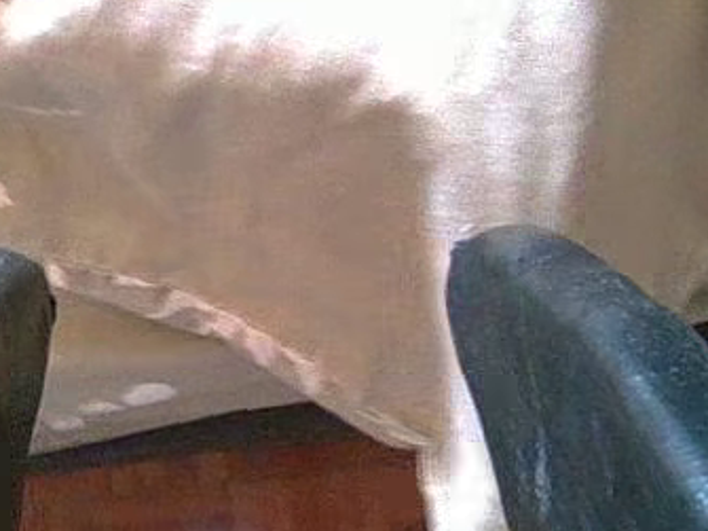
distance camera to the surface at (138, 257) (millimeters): 251
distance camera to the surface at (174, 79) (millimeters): 177
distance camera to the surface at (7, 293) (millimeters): 78
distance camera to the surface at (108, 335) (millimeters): 292
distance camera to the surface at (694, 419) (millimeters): 64
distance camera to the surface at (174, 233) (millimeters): 237
